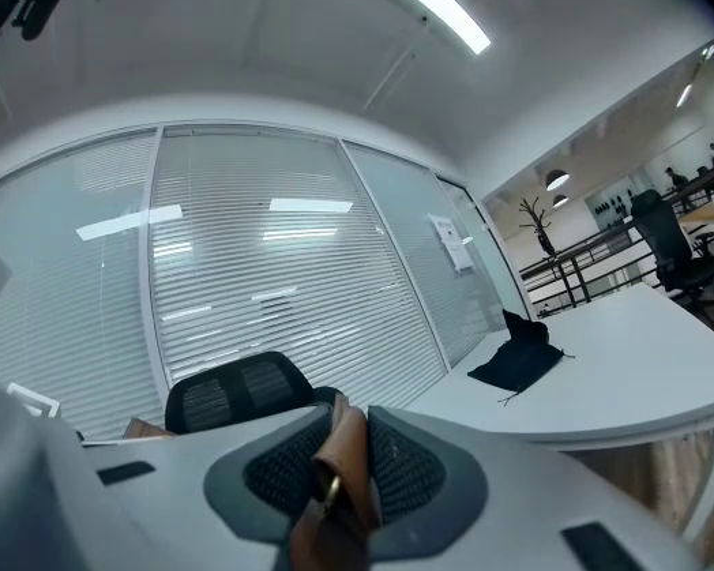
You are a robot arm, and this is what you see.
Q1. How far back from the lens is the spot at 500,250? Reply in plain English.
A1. It's roughly 232.1cm from the lens.

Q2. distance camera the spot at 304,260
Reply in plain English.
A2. It's 79.4cm away.

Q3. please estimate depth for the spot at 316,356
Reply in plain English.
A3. The spot at 316,356 sits about 66.4cm away.

